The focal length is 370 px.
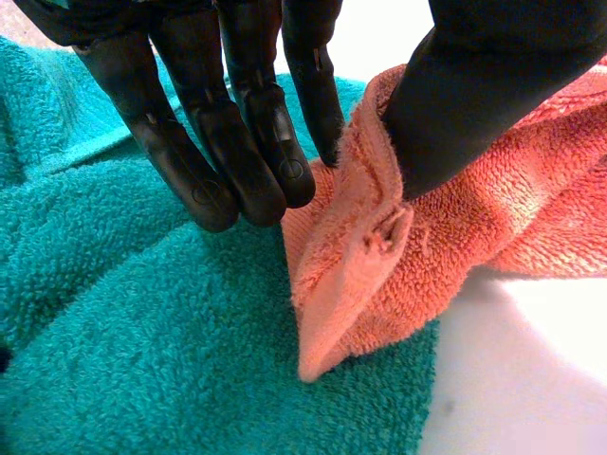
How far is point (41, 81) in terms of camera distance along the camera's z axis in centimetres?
16.3

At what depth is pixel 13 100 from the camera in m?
0.155

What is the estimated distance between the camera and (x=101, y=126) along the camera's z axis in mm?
174

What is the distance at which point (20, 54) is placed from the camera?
0.535ft

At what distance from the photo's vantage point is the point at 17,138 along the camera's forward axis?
15.0 centimetres

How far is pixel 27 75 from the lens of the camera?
0.161 meters
